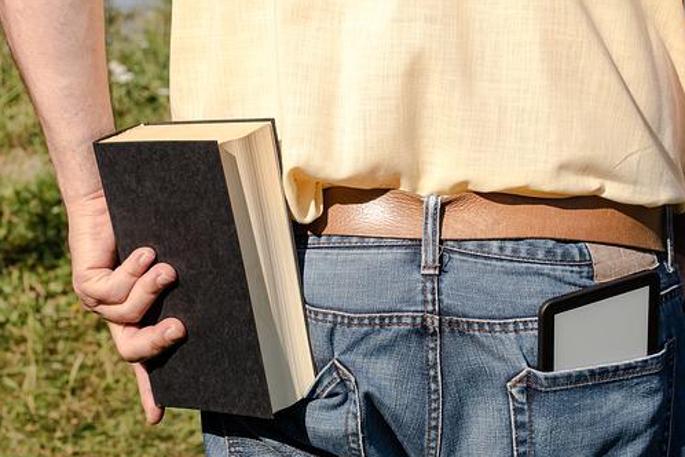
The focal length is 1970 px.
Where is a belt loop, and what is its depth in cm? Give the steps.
Pixel: (431, 234)
Opposite edges: (428, 273), (432, 194)
Span in the image = √((432 − 428)² + (273 − 194)²) = 79 px
Physical span ≈ 5.6 cm
Depth = focal length × physical span ÷ span in the image = 1970 × 5.6 ÷ 79 = 139.6 cm
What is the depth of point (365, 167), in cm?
139.4
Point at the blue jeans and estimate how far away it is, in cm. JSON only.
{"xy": [458, 424], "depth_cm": 145.7}
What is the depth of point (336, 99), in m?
1.41
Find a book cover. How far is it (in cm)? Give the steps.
Pixel: (207, 266)
Opposite edges: (162, 125), (256, 415)
Span in the image = √((256 − 162)² + (415 − 125)²) = 305 px
Physical span ≈ 22.4 cm
Depth = focal length × physical span ÷ span in the image = 1970 × 22.4 ÷ 305 = 144.7 cm
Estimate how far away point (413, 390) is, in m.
1.45
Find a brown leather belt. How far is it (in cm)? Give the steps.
Pixel: (488, 216)
Opposite edges: (293, 225), (662, 225)
Span in the image = 662 − 293 = 369 px
Physical span ≈ 26.7 cm
Depth = focal length × physical span ÷ span in the image = 1970 × 26.7 ÷ 369 = 142.5 cm
